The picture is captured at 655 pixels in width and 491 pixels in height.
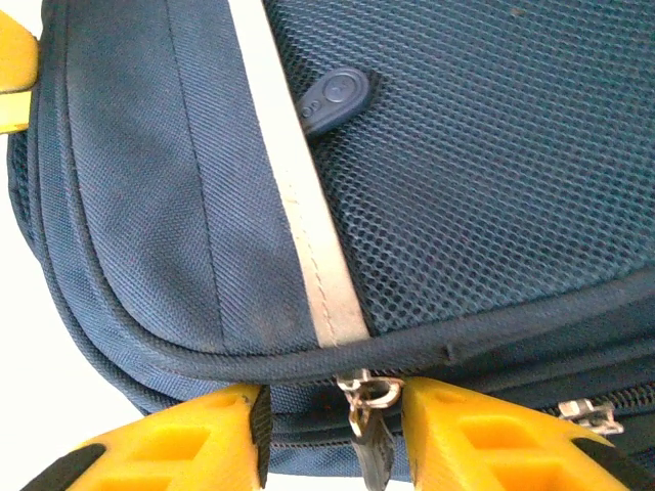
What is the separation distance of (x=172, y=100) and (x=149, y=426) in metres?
0.083

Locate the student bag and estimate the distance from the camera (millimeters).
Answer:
(461, 184), 83 millimeters

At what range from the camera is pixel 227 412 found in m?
0.073

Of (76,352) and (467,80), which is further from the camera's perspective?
(76,352)

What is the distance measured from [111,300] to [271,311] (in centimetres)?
3.9

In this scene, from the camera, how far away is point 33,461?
235mm

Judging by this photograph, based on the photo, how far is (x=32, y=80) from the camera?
11.5 cm

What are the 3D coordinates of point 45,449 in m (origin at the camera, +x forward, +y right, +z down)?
(0.234, -0.169, 0.121)

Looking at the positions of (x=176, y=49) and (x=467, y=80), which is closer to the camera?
(x=467, y=80)

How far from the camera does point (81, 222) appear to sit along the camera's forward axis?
10.0cm

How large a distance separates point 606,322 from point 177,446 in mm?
90

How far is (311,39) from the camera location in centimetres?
10.0

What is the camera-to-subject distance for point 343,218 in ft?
0.284

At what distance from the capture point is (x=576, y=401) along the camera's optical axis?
0.094 m

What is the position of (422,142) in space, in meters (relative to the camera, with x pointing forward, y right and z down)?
(0.088, 0.020, -0.023)

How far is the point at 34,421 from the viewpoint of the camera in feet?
0.786

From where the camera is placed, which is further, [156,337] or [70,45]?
[70,45]

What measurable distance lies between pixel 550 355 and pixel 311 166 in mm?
69
